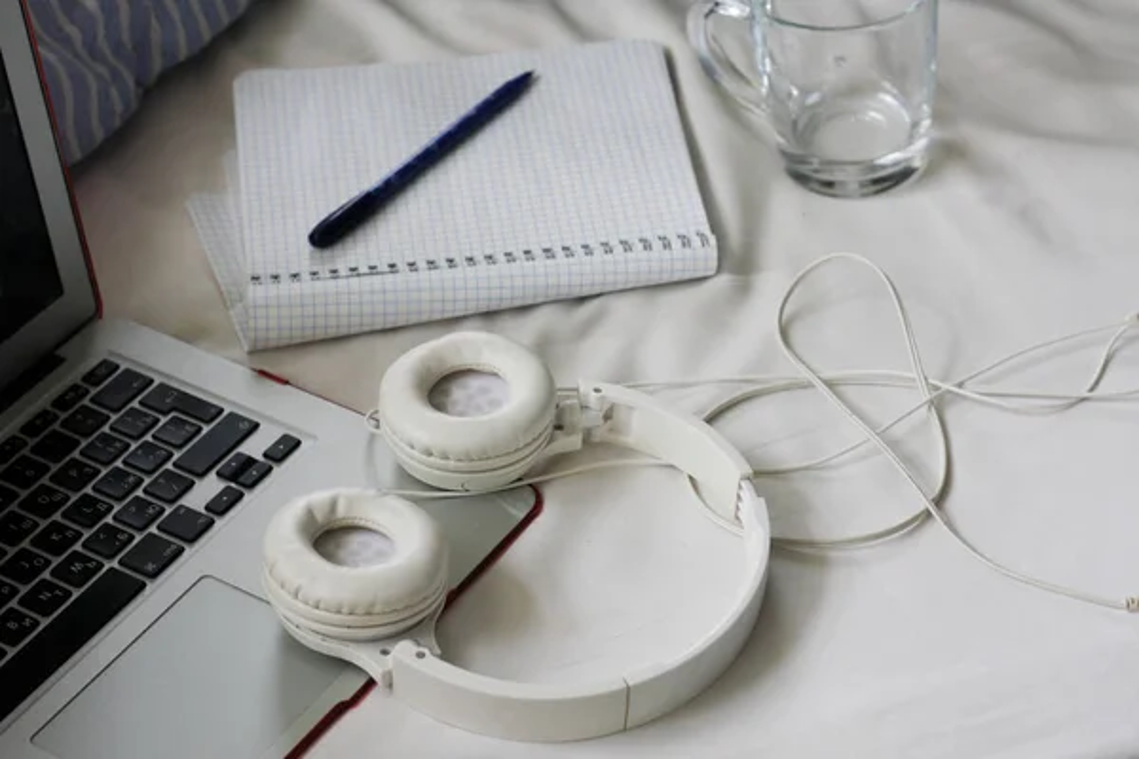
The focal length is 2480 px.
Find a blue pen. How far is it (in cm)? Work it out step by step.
Location: (414, 166)
Edges: (314, 245), (532, 74)
Size in pixels = sqrt((532 - 314)^2 + (245 - 74)^2) = 277 px
True size: about 11.4 cm
Depth = focal length * true size / size in pixels = 2480 * 11.4 / 277 = 102.1 cm
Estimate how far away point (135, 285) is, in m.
1.01
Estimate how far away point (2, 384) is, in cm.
93.5
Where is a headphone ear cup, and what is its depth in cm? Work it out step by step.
Location: (346, 585)
Edges: (264, 560), (447, 572)
Size in pixels = sqrt((447 - 264)^2 + (572 - 560)^2) = 183 px
True size: about 6.1 cm
Depth = focal length * true size / size in pixels = 2480 * 6.1 / 183 = 82.7 cm
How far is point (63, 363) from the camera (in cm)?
95.0
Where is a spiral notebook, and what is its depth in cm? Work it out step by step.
Location: (471, 207)
Edges: (194, 222), (688, 162)
Size in pixels = sqrt((688 - 194)^2 + (222 - 162)^2) = 498 px
True size: about 20.6 cm
Depth = focal length * true size / size in pixels = 2480 * 20.6 / 498 = 102.6 cm
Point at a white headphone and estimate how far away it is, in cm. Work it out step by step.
Location: (418, 560)
Edges: (266, 564), (767, 518)
Size in pixels = sqrt((767 - 266)^2 + (564 - 518)^2) = 503 px
True size: about 17.0 cm
Depth = focal length * true size / size in pixels = 2480 * 17.0 / 503 = 83.8 cm
